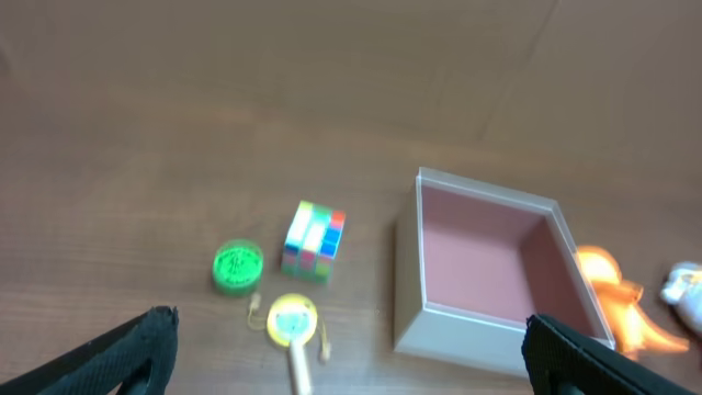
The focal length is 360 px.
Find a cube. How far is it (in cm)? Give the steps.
Position in the image: (313, 240)
Edge pixels: (288, 235), (337, 249)
Apparent size = √((337 − 288)² + (249 − 235)²) = 51 px
Physical size ≈ 5.5 cm
Distance from the camera = focal length × physical size ÷ apparent size = 360 × 5.5 ÷ 51 = 38.8 cm
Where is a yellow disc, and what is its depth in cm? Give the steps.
Position in the image: (291, 324)
Edge pixels: (269, 315), (316, 326)
Apparent size = √((316 − 269)² + (326 − 315)²) = 48 px
Physical size ≈ 5.0 cm
Distance from the camera = focal length × physical size ÷ apparent size = 360 × 5.0 ÷ 48 = 37.5 cm
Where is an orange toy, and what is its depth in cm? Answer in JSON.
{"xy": [640, 335], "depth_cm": 39.4}
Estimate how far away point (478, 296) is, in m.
0.45
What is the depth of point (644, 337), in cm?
39.5
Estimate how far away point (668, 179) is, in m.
0.80
